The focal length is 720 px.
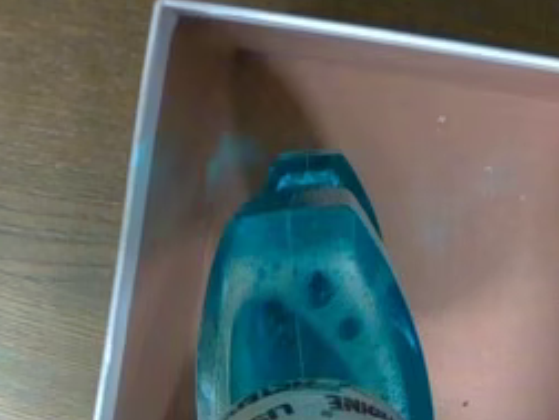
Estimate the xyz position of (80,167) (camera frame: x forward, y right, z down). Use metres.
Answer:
(0.274, -0.076, -0.016)

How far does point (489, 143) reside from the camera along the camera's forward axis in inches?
9.85

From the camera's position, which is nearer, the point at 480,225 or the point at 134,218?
the point at 134,218

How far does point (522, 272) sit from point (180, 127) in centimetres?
13.1

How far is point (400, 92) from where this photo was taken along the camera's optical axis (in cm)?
25.3

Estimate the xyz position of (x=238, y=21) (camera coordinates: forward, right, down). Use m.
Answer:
(0.178, -0.010, -0.046)

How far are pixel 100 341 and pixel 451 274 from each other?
0.447 ft

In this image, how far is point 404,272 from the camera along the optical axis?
0.259 metres

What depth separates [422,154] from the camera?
0.833 feet

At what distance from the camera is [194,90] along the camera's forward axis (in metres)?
0.213

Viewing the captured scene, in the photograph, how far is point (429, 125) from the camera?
0.253 meters

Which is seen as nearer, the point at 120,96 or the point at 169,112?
the point at 169,112

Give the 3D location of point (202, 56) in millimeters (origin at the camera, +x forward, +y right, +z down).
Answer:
(220, -23, -46)

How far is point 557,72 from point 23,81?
0.193 metres

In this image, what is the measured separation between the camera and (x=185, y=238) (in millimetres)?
239

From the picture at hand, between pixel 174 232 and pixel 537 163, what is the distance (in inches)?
4.96

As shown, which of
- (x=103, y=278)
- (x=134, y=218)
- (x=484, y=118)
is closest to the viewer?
(x=134, y=218)

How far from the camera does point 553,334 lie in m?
0.253

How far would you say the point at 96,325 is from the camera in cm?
27.9

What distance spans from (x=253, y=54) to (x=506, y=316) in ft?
0.421

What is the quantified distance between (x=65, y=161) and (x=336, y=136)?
0.103 m

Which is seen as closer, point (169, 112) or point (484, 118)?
point (169, 112)

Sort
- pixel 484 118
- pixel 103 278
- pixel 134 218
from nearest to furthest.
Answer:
pixel 134 218, pixel 484 118, pixel 103 278
